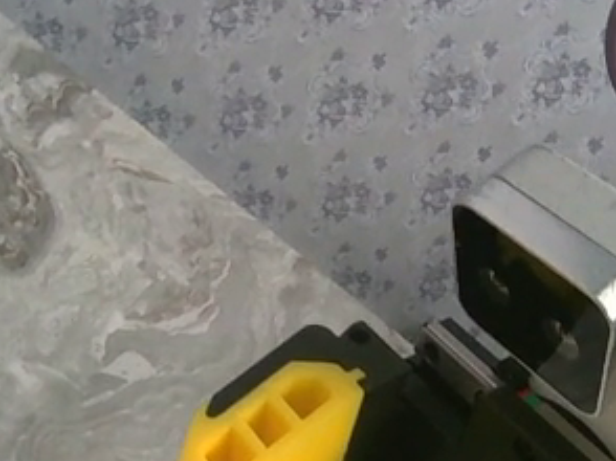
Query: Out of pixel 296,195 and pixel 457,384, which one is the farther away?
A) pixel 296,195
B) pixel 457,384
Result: A) pixel 296,195
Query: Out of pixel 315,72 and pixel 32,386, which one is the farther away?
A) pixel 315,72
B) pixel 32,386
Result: A) pixel 315,72
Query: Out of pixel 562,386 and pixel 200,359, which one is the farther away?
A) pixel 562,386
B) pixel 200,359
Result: B) pixel 200,359
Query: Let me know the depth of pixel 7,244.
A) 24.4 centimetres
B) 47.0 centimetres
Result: B) 47.0 centimetres
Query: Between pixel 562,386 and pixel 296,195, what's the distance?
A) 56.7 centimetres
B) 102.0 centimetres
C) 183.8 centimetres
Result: A) 56.7 centimetres
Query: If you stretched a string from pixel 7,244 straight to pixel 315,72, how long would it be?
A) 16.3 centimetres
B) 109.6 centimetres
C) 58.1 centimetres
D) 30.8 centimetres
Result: D) 30.8 centimetres
